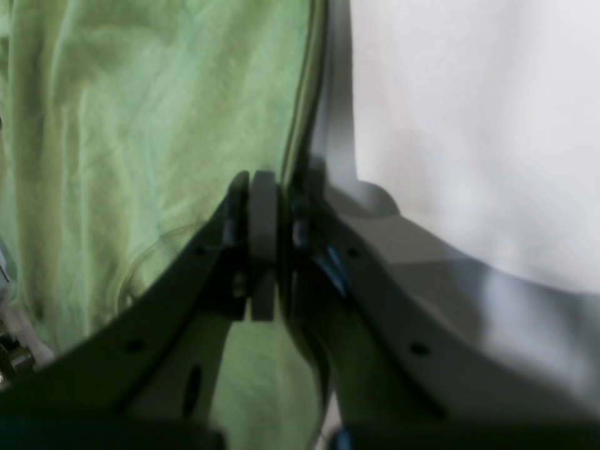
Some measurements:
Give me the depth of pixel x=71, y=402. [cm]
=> 4.5 centimetres.
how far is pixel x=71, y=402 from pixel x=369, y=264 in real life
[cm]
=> 6.1 centimetres.
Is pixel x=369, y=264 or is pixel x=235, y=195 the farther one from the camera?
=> Pixel x=235, y=195.
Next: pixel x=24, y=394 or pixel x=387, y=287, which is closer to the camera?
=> Pixel x=24, y=394.
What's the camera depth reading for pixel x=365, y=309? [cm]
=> 6.7 centimetres.
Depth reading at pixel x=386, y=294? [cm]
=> 7.2 centimetres.
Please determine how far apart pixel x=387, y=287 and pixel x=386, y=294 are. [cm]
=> 0.2 centimetres.
